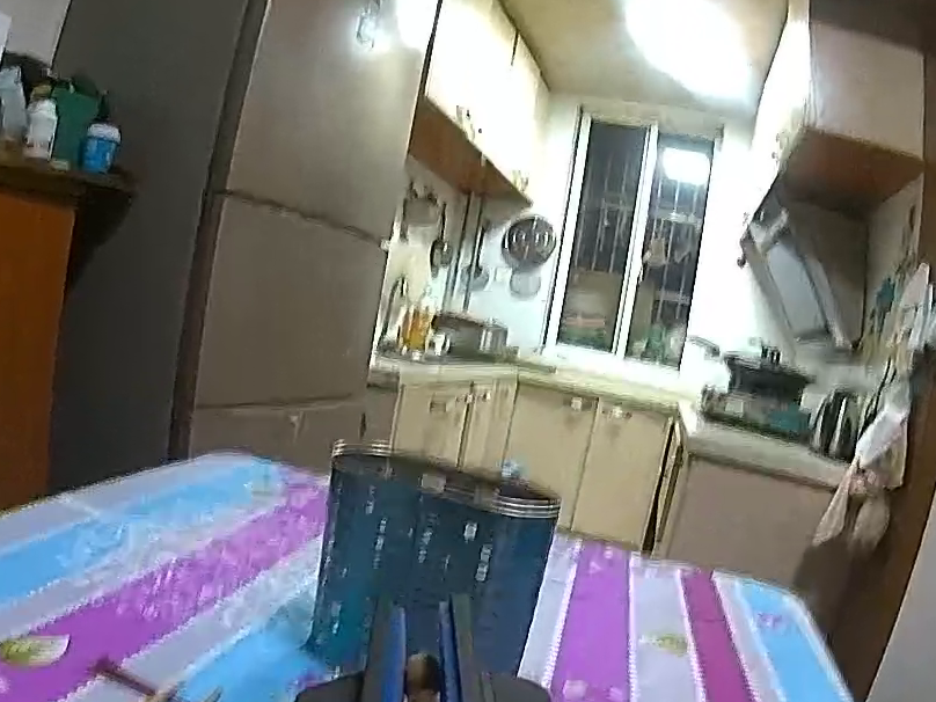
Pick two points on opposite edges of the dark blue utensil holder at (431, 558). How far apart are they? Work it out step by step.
Real size ≈ 13.9 cm
Edges: (324, 553), (540, 585)
Size in the image = √((540 − 324)² + (585 − 553)²) = 218 px
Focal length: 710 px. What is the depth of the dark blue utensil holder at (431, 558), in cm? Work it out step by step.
Depth = focal length × real size ÷ size in the image = 710 × 13.9 ÷ 218 = 45.3 cm
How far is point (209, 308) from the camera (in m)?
1.06
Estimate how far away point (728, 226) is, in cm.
337.8
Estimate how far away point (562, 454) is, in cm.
332.8
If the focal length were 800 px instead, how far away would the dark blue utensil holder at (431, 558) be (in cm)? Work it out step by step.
Depth = focal length × real size ÷ size in the image = 800 × 13.9 ÷ 218 = 51.0 cm
